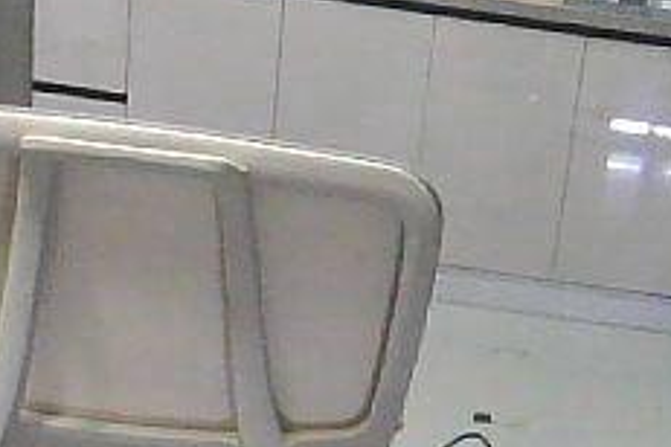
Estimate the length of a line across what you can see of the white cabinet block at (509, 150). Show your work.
Actual size ~ 39.0 cm
Edges: (423, 138), (567, 158)
Apparent size = sqrt((567 - 423)**2 + (158 - 138)**2) = 145 px
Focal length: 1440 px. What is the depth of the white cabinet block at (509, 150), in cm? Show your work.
Distance = focal length * actual size / apparent size = 1440 * 39.0 / 145 = 387.3 cm
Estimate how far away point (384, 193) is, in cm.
104.0
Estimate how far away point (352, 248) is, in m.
1.06
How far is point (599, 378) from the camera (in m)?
3.48
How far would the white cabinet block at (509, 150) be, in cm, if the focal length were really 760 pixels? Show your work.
Distance = focal length * actual size / apparent size = 760 * 39.0 / 145 = 204.4 cm
